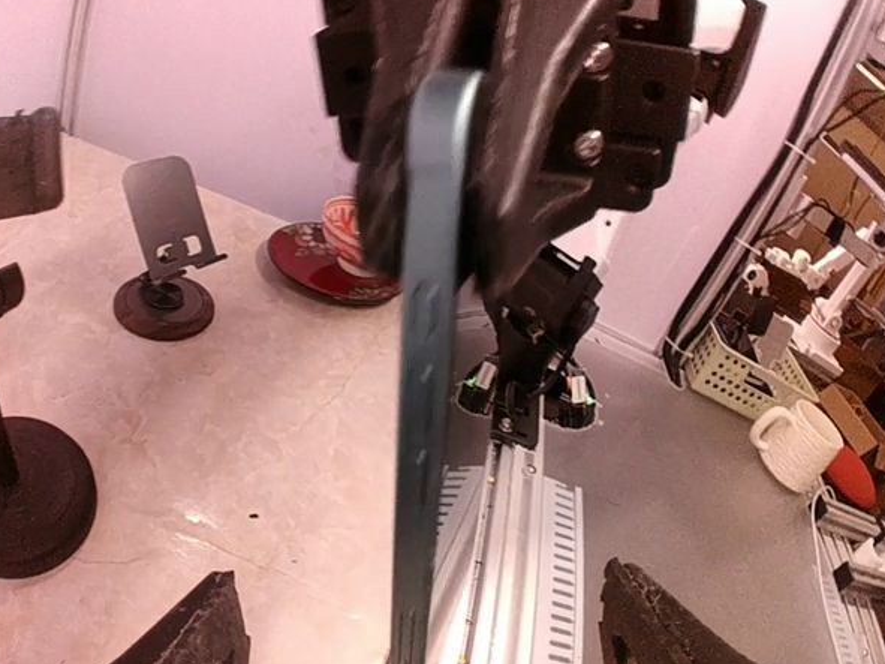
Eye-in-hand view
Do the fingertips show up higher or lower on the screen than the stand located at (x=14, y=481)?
lower

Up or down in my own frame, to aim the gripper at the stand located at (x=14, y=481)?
down

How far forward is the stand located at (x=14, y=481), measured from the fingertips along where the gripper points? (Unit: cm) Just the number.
11.5

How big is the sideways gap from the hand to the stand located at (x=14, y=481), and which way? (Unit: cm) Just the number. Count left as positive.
+23.5

